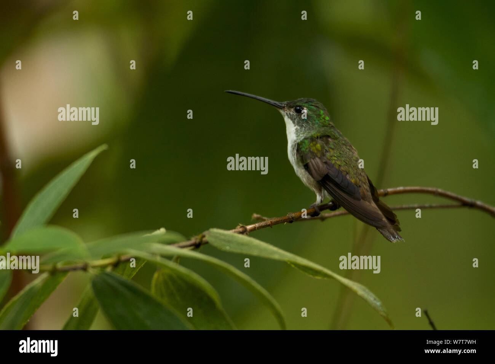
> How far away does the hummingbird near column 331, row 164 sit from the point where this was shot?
About 27 centimeters.
